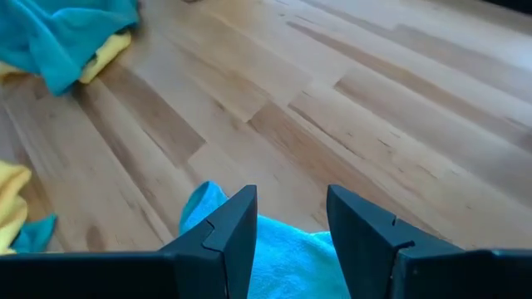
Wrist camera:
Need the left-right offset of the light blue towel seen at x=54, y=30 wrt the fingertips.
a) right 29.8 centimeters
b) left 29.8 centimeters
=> b)
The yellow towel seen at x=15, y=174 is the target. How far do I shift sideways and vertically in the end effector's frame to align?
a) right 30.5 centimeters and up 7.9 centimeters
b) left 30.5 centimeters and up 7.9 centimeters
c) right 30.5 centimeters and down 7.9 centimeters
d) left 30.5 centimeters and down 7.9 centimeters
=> d)
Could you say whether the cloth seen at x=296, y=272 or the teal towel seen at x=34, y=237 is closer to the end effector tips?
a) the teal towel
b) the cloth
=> b)
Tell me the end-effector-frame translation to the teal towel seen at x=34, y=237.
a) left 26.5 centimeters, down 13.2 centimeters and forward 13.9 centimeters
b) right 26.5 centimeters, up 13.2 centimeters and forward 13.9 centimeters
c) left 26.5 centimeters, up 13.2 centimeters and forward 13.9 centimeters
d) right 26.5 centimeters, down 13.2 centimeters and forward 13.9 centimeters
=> a)
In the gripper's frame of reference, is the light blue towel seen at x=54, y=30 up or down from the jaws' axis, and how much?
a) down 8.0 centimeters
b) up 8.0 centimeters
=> b)
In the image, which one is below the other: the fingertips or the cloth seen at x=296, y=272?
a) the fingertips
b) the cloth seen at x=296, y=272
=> b)
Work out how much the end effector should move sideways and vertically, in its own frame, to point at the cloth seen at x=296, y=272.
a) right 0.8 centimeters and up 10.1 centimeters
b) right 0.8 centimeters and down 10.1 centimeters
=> b)
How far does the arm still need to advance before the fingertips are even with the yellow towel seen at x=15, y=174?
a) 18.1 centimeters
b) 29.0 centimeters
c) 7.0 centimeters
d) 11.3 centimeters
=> a)
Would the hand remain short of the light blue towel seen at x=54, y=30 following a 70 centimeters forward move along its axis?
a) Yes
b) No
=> b)
